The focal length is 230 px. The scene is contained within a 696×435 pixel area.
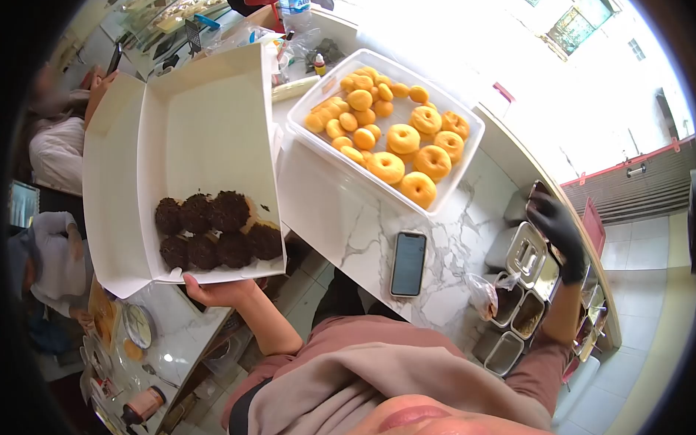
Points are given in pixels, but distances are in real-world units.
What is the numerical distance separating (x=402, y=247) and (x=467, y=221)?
19.8cm

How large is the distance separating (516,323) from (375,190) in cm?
57.6

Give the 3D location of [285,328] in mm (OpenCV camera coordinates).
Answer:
(-103, 178, 328)

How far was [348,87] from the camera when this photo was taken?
18.75 inches

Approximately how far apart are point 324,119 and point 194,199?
325mm

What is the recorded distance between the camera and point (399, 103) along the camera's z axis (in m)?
0.503

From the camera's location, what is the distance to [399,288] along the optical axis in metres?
0.498

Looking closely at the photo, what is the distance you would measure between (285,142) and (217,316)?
0.477 metres

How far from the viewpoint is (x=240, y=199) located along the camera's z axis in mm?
248

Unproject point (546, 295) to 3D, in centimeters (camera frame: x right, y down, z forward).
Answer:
(56.1, 21.9, 43.4)

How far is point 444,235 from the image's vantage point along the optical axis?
530 millimetres

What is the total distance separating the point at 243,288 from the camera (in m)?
0.270

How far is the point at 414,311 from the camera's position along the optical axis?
0.504 meters

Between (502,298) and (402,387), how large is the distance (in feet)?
1.818

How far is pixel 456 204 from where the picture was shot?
540mm

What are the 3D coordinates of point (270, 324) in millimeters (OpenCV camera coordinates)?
(-119, 160, 303)

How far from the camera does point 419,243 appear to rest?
510mm
